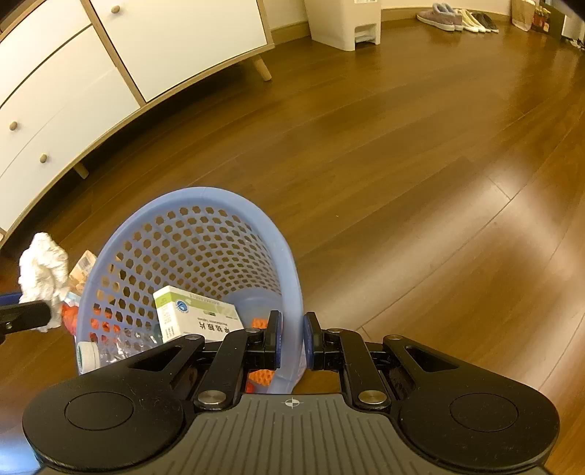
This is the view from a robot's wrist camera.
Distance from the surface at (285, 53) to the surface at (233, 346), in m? 1.050 metres
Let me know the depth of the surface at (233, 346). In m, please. 0.086 metres
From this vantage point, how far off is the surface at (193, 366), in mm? 80 millimetres
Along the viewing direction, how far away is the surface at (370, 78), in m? 0.625 metres
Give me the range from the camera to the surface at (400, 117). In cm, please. 53.8 centimetres
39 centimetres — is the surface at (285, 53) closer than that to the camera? no
